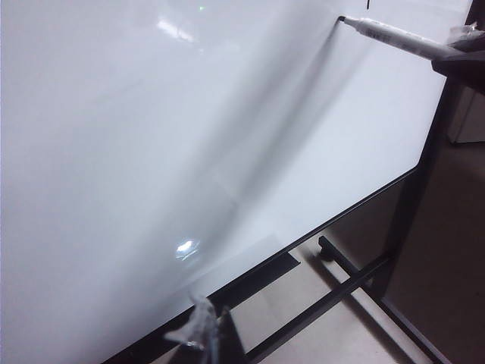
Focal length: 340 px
Prompt: I need to know which of the whiteboard at pixel column 184, row 136 and the white pen at pixel column 427, row 48 is closer to the gripper fingertips.
Response: The whiteboard

